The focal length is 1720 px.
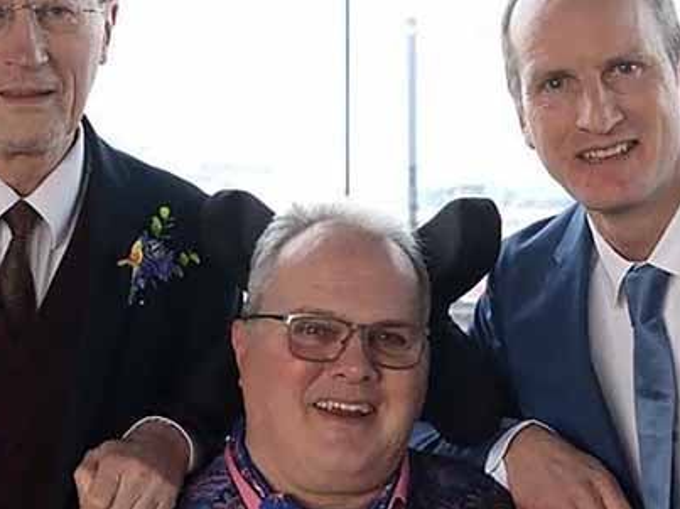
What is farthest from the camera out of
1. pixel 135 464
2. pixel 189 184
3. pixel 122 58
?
pixel 122 58

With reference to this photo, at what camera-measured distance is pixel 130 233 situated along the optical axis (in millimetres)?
2283

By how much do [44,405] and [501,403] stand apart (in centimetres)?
60

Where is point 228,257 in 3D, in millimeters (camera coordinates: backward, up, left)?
(-2289, -4, 148)

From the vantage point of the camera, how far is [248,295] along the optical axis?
2155 millimetres

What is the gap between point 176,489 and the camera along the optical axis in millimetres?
2051

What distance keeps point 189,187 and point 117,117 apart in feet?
4.67

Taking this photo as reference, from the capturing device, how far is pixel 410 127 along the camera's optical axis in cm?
468

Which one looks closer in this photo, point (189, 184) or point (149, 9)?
point (189, 184)

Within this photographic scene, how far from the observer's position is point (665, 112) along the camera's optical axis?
2.21 m

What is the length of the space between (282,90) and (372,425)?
7.31ft

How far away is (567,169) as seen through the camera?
2.21 m

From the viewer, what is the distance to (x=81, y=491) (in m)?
2.02

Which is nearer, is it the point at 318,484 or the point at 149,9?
the point at 318,484

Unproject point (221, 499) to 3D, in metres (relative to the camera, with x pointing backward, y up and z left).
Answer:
(-2.08, -0.30, 0.14)

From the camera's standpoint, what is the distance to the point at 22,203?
2.22 metres

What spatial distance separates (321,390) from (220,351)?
0.25 meters

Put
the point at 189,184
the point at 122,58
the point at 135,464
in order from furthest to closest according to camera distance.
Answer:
1. the point at 122,58
2. the point at 189,184
3. the point at 135,464

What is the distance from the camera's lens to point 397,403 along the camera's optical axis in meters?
2.09

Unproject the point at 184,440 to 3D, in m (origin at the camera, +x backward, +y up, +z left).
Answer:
(-2.13, -0.23, 0.19)

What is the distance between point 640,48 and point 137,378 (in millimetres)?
777

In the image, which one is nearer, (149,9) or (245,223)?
(245,223)

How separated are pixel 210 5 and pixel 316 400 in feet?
6.92
